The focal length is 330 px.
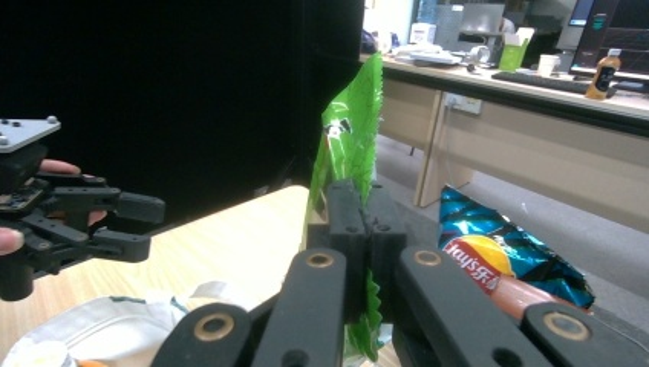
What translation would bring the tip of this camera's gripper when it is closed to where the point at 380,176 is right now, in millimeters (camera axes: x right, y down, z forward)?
(352, -56, 2035)

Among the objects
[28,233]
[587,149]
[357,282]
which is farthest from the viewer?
[587,149]

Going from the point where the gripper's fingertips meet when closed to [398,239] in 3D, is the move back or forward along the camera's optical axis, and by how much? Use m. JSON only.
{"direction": "back", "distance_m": 0.035}

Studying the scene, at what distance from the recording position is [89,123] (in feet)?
3.448

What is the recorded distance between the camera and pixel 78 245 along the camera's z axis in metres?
0.249

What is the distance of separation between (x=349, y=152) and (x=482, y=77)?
1496mm

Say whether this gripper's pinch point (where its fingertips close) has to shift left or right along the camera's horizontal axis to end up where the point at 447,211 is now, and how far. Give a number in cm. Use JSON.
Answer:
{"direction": "right", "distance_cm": 11.1}

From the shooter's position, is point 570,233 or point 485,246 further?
point 570,233

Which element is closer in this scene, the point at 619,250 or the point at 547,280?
the point at 547,280

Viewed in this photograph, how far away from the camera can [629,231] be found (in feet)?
5.682

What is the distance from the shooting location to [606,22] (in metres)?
1.333

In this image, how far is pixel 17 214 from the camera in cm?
24.6

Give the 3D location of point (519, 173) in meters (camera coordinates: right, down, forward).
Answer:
(0.835, -0.046, 1.415)

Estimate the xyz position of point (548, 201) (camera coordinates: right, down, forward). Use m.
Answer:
(1.335, 0.100, 1.965)

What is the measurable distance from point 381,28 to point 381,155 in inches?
35.06

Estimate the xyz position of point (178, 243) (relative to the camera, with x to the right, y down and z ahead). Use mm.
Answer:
(-235, 96, 534)

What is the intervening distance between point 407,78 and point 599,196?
0.848 m

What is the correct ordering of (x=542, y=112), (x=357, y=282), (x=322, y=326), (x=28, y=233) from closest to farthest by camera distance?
1. (x=322, y=326)
2. (x=357, y=282)
3. (x=28, y=233)
4. (x=542, y=112)

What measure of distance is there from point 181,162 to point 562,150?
4.848 feet

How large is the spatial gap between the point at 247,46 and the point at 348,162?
1.349m

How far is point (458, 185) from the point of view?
2.036 metres

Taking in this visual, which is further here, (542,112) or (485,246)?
(542,112)

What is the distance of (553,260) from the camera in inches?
9.49

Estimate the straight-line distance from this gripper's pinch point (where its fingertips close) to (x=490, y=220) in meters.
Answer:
0.226

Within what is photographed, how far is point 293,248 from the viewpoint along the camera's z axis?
538mm

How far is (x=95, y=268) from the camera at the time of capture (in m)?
0.476

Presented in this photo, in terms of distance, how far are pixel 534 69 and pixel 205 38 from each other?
1508mm
